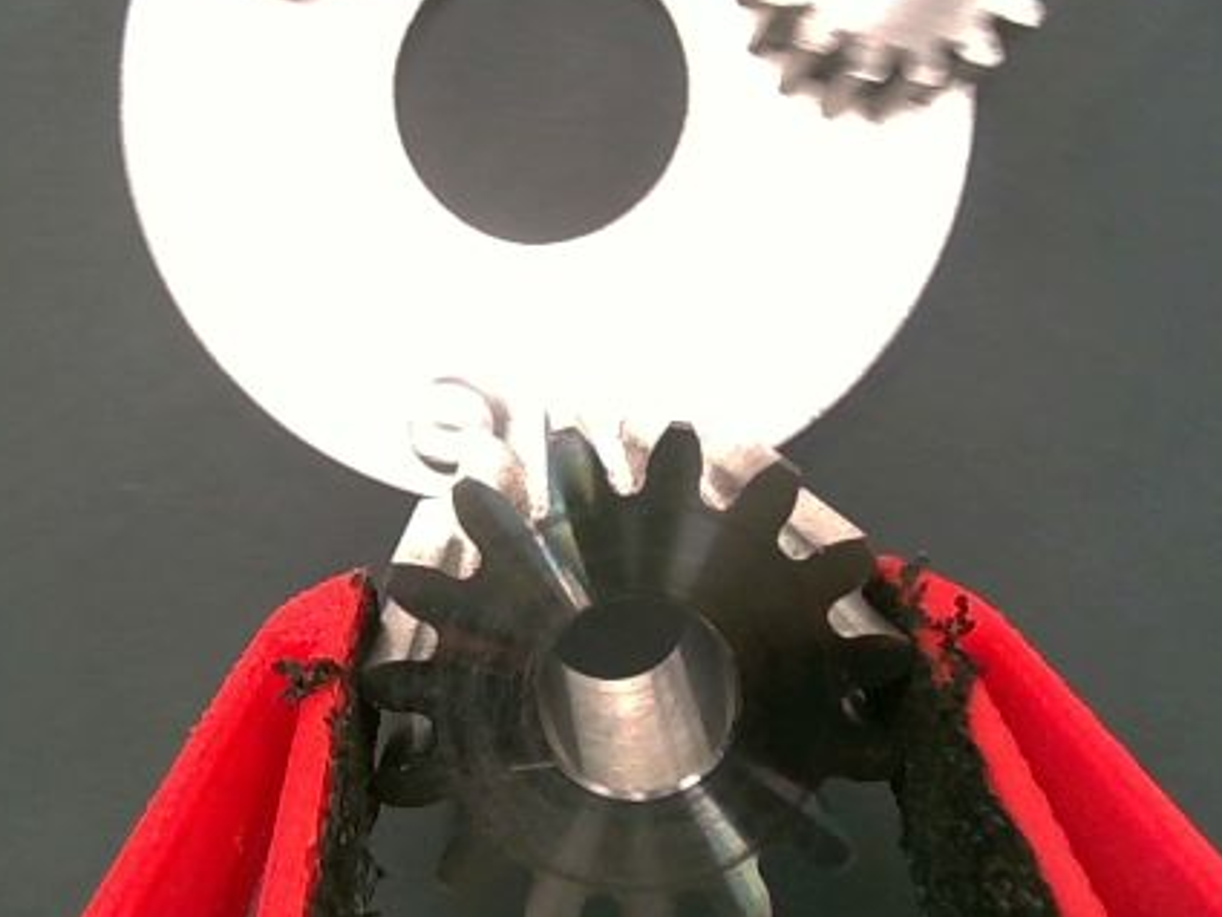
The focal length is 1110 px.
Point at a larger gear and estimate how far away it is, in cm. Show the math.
Position in the image: (641, 667)
Edge pixels: (457, 860), (812, 498)
Apparent span = sqrt((812 - 457)^2 + (860 - 498)^2) = 507 px
Real span: about 4.0 cm
Depth = focal length * real span / apparent span = 1110 * 4.0 / 507 = 8.8 cm
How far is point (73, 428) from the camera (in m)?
0.195
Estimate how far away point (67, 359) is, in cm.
19.5
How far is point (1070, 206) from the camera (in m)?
0.191
